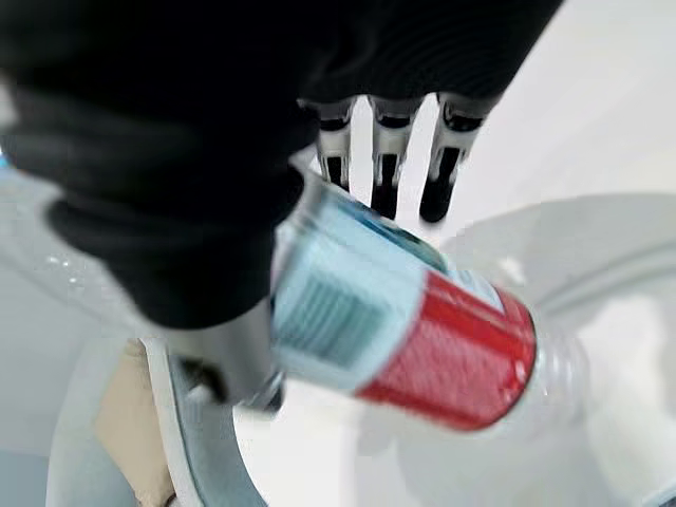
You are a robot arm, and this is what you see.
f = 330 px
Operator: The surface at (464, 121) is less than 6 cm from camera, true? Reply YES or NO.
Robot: NO.
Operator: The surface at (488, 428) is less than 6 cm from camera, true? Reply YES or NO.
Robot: NO.
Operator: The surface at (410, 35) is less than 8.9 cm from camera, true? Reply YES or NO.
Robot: YES.
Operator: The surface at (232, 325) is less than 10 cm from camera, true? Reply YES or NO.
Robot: YES.
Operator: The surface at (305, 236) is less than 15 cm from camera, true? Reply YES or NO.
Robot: YES.
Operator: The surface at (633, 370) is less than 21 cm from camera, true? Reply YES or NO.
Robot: YES.
